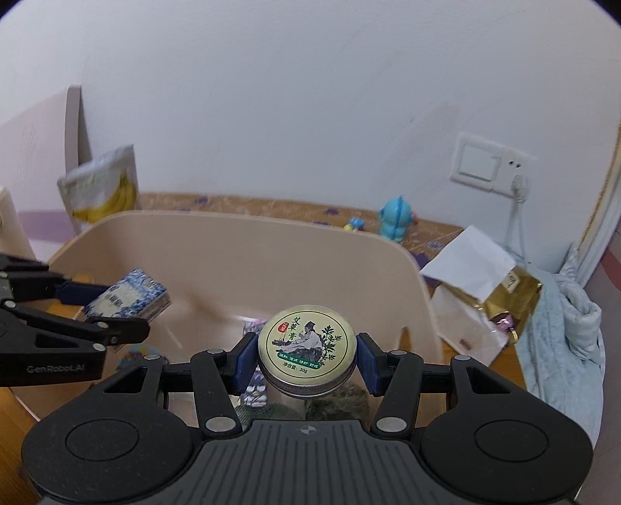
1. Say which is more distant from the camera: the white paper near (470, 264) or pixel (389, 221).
Pixel (389, 221) is deeper.
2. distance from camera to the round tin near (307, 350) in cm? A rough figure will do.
Roughly 13 cm.
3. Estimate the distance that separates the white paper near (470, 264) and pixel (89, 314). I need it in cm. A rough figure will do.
That's roughly 37 cm.
